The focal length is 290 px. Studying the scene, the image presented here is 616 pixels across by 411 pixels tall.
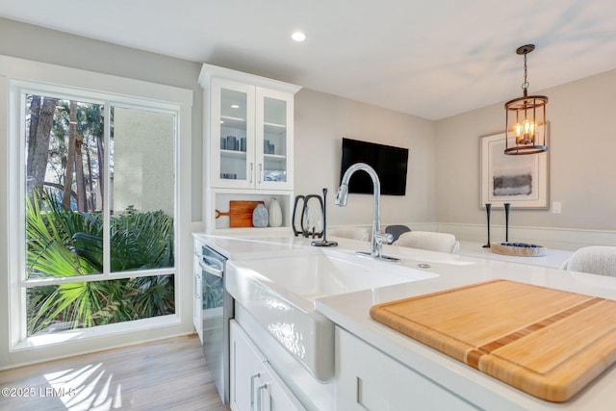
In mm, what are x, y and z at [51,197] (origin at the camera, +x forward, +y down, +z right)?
(2281, -60, -1995)

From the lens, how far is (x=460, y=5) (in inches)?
75.0

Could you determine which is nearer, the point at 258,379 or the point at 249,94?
the point at 258,379

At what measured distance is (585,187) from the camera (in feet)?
9.59

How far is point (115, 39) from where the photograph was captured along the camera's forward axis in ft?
7.59

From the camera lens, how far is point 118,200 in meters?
2.49

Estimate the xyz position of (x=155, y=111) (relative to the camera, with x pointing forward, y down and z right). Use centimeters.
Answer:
(264, -85, -137)

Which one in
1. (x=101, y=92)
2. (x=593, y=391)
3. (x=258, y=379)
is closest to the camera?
(x=593, y=391)

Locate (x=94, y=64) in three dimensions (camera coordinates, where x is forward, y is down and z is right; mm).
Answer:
(2303, -1111, -1673)

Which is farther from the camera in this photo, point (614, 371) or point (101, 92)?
point (101, 92)

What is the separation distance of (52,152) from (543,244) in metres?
4.74

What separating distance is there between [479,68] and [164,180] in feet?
10.2

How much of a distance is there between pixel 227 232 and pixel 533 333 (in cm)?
234

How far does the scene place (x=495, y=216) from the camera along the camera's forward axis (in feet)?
12.0

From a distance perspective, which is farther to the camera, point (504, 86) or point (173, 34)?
point (504, 86)

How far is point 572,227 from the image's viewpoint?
9.84ft

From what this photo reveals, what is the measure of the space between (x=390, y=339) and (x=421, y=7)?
2.19 m

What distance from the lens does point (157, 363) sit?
2.14 meters

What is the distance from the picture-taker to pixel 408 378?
464mm

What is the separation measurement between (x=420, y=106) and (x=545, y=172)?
1576 millimetres

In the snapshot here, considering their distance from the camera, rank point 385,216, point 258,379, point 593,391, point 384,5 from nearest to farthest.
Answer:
point 593,391
point 258,379
point 384,5
point 385,216

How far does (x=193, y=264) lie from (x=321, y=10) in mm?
2212

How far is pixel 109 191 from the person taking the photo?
2439 mm
